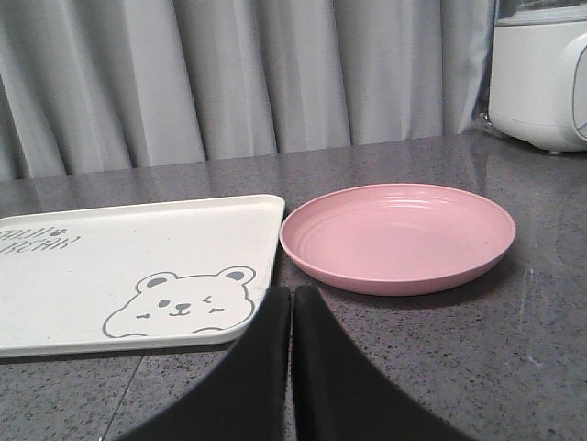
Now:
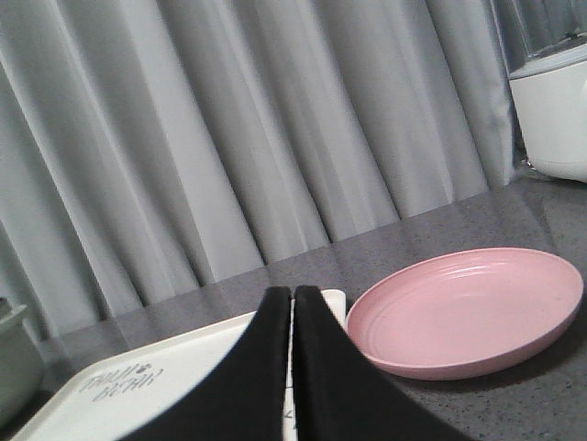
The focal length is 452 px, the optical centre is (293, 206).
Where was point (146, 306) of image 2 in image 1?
[70, 174]
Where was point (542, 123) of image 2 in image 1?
[513, 78]
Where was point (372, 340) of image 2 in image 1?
[303, 247]
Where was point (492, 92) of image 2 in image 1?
[474, 35]
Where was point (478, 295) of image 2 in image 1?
[412, 226]
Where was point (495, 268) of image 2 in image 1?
[434, 205]
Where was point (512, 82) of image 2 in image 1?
[497, 28]
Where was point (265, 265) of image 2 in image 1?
[206, 161]
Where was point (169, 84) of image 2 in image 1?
out of view
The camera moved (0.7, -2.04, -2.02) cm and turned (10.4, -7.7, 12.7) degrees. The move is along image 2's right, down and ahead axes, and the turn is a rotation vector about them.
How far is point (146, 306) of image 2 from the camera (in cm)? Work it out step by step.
In image 1: (70, 174)
Lens distortion: small
With the camera's turn undone = (70, 174) rotated by (-10.4, 7.7, -12.7) degrees = (146, 297)
Parallax in y = 297 - 306 = -9 px, too small to triangulate
Estimated depth: about 87.6 cm
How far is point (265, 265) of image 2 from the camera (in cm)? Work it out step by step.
In image 1: (206, 161)
Lens distortion: small
With the camera's turn undone = (206, 161) rotated by (-10.4, 7.7, -12.7) degrees = (269, 256)
Parallax in y = 256 - 265 = -9 px, too small to triangulate
Estimated depth: about 83.8 cm
